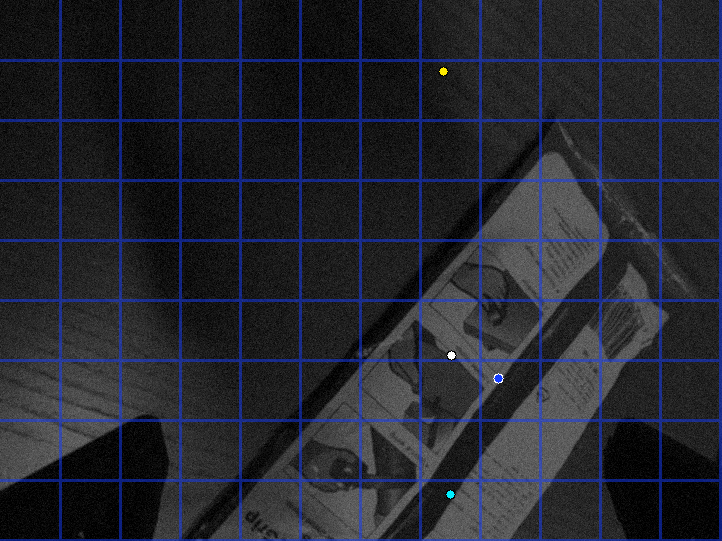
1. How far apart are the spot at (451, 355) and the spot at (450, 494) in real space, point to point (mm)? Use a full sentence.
As the crow flies, the spot at (451, 355) to the spot at (450, 494) is 67 millimetres.
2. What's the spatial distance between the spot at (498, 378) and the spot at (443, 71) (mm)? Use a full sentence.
Measured point to point, the spot at (498, 378) and the spot at (443, 71) are 148 millimetres apart.
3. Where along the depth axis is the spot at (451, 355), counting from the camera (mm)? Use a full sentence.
The distance between the camera and the spot at (451, 355) comes out to 222 millimetres.
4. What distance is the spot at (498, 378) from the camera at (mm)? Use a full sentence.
Relative to the camera, the spot at (498, 378) sits at a depth of 231 millimetres.
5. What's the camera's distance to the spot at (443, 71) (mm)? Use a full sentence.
The distance between the lens and the spot at (443, 71) is 230 millimetres.
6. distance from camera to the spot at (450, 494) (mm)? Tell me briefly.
The depth at the spot at (450, 494) is 226 millimetres.
